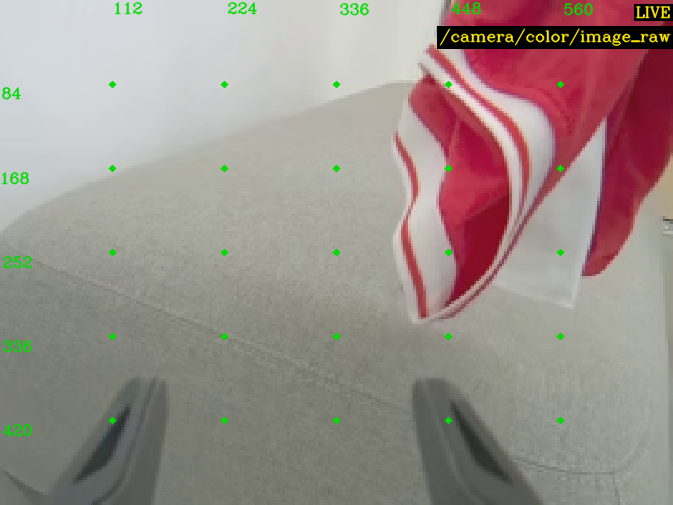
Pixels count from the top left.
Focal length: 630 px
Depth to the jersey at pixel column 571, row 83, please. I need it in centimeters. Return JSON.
{"estimate_cm": 21.6}
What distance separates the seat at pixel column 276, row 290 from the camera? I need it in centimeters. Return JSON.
{"estimate_cm": 44.2}
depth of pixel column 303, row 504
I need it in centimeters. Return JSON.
{"estimate_cm": 39.1}
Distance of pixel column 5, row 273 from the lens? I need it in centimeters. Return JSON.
{"estimate_cm": 48.5}
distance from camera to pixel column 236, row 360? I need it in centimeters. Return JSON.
{"estimate_cm": 40.9}
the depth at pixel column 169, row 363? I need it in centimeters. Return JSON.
{"estimate_cm": 42.3}
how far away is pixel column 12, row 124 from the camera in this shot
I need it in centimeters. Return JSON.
{"estimate_cm": 70.1}
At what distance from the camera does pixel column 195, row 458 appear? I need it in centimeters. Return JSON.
{"estimate_cm": 42.0}
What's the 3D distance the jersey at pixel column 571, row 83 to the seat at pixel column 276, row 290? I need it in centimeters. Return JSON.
{"estimate_cm": 26.8}
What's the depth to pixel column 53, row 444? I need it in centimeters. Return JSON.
{"estimate_cm": 48.5}
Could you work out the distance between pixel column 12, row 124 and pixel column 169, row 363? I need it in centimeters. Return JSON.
{"estimate_cm": 43.1}
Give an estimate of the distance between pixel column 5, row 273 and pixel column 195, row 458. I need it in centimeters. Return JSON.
{"estimate_cm": 21.8}
